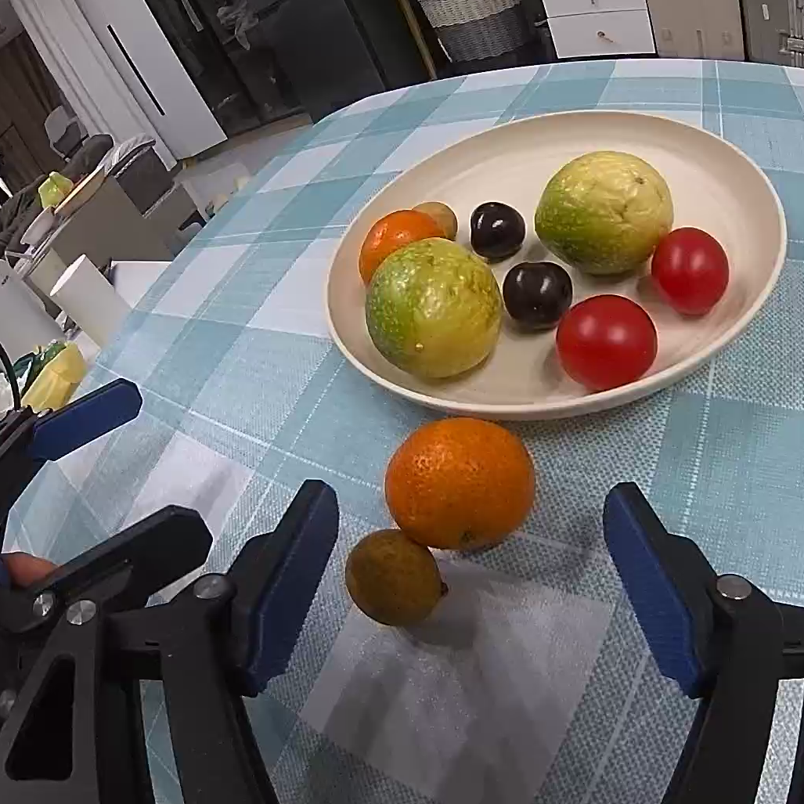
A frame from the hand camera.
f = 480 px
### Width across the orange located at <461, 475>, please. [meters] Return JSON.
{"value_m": 0.039}

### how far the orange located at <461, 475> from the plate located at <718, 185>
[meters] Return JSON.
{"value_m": 0.177}

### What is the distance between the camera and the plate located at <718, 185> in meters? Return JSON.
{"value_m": 0.188}

